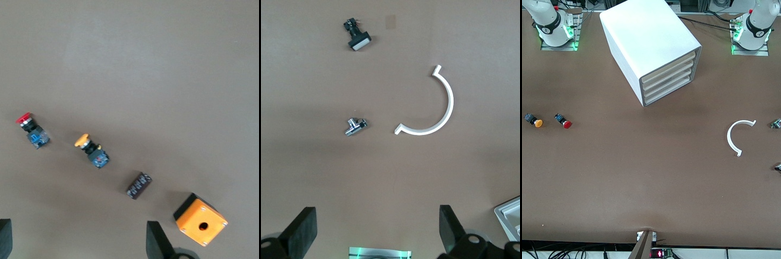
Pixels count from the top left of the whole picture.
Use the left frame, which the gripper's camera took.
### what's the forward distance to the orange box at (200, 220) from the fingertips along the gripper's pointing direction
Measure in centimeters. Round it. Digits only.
32

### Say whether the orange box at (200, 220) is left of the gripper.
no

